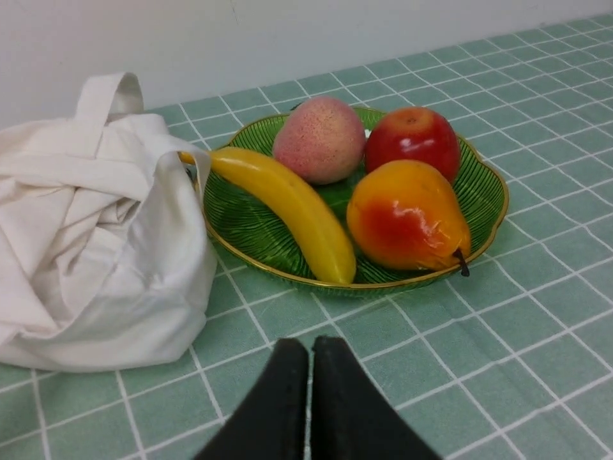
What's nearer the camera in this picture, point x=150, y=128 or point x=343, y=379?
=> point x=343, y=379
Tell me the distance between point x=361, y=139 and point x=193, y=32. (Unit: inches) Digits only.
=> 9.6
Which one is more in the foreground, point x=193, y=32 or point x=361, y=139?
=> point x=361, y=139
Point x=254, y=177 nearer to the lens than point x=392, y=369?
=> no
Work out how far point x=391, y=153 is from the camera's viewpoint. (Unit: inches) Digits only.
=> 18.4
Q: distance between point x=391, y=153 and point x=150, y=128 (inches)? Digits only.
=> 7.5
